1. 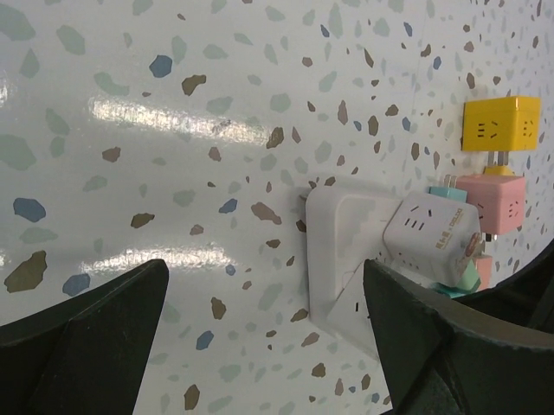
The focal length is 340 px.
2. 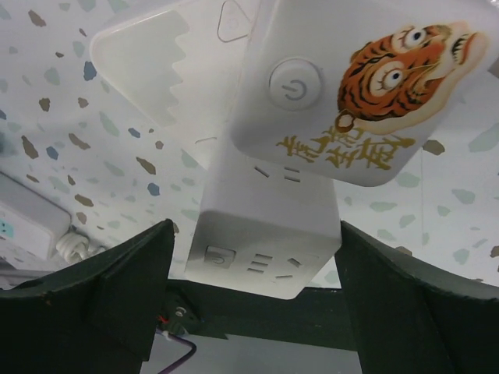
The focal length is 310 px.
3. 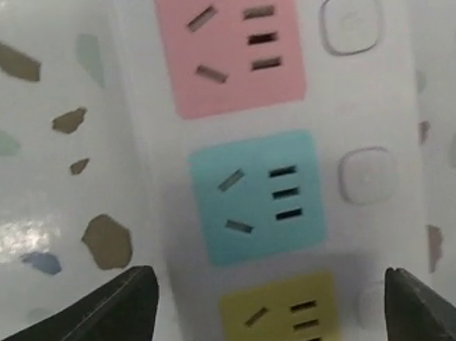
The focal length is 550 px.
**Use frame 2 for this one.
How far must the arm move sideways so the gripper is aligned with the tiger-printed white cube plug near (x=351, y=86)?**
1 inch right

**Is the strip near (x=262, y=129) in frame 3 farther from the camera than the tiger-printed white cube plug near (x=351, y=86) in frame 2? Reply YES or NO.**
YES

